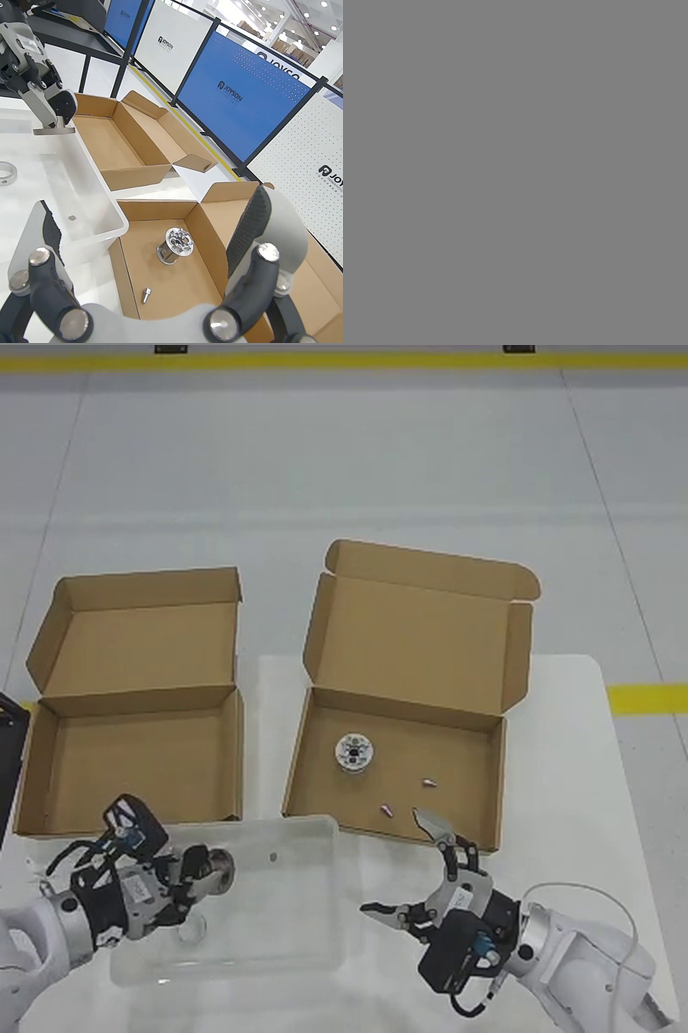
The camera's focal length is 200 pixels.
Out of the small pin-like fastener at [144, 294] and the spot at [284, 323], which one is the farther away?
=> small pin-like fastener at [144, 294]
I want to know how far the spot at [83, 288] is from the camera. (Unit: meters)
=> 0.272
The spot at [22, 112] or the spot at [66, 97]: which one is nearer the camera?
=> spot at [66, 97]
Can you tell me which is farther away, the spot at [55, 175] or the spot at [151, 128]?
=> spot at [151, 128]
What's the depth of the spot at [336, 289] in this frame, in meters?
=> 0.383
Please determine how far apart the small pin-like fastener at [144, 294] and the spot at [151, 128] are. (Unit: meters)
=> 0.535
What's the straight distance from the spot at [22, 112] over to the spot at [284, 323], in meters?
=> 0.462
